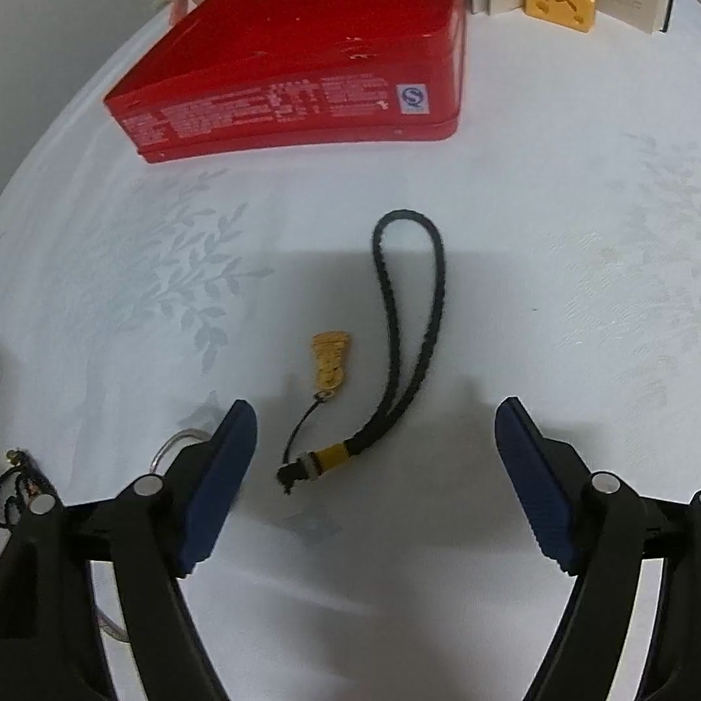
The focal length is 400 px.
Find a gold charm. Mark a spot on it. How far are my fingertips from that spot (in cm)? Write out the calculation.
Where the fingertips would meet: pixel (377, 409), depth ≈ 12.9 cm
Gold charm: pixel (330, 347), depth ≈ 16.6 cm
Forward = object depth - fingertip depth = 16.6 - 12.9 = 3.7 cm
Right of the fingertips ≈ -2.0 cm
Down from the fingertips ≈ -1.6 cm
Straight-line distance = √(forward² + right² + down²) = √(3.7² + (-2.0)² + (-1.6)²) = 4.5 cm
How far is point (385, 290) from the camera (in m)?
0.173
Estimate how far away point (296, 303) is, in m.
0.181
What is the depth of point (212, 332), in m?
0.182
